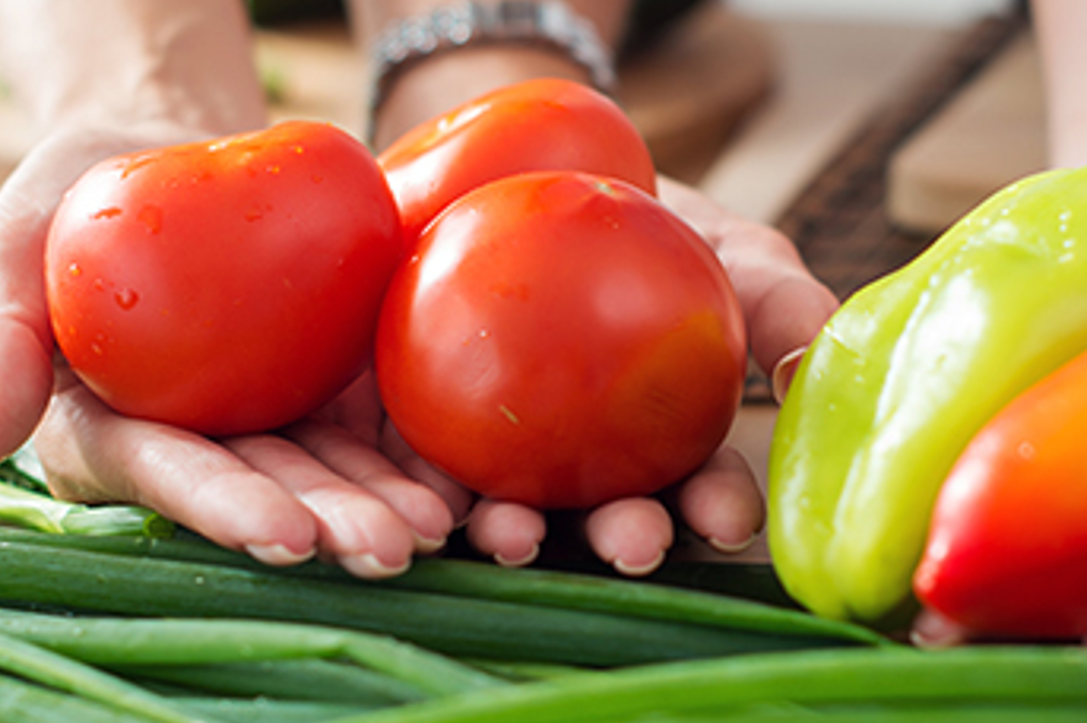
measured depth of the green bell pepper @ column 961, row 363 (millimeters): 524
the silver watch @ column 492, row 30 minus the red tomato @ column 562, row 344 depth (millimeters): 281
distance from camera to pixel column 898, row 680 (millimeters): 475
